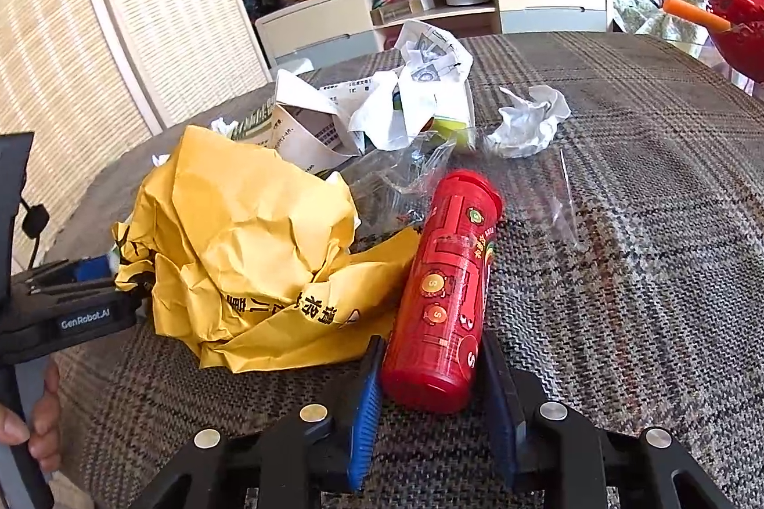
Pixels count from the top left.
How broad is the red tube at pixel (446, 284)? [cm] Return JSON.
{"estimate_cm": 2.6}

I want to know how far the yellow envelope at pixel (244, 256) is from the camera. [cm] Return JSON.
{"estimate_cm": 9.9}

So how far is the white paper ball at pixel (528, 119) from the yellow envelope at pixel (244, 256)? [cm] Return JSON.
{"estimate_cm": 17.9}

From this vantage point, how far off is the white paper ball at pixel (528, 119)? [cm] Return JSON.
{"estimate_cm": 20.3}

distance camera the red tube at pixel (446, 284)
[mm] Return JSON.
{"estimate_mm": 109}

